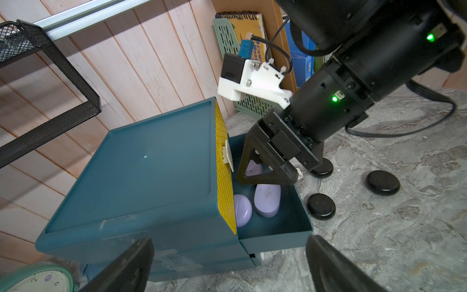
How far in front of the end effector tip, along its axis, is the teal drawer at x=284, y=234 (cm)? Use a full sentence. Moving straight along its axis, the tool tip reaches the level of the teal drawer at x=284, y=234 after 6.6 centimetres.
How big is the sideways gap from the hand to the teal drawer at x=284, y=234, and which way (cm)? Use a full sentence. The lateral offset of the teal drawer at x=284, y=234 from the gripper fingertips is 6.4 centimetres right.
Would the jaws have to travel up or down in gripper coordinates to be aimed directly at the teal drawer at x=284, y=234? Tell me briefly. Go down.
